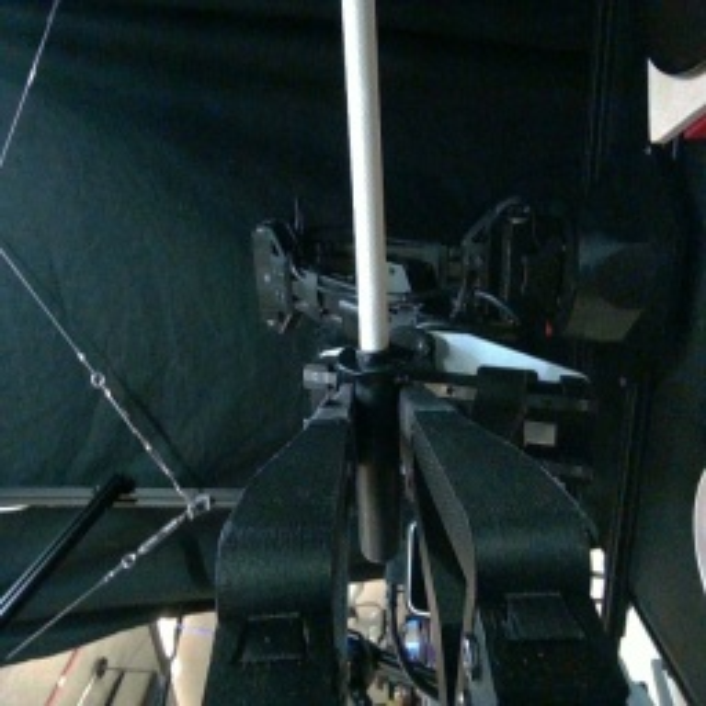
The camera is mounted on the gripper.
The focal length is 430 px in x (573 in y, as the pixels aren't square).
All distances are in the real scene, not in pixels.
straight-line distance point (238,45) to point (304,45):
8.8cm.
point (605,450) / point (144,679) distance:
293.7cm.
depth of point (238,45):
57.5cm.
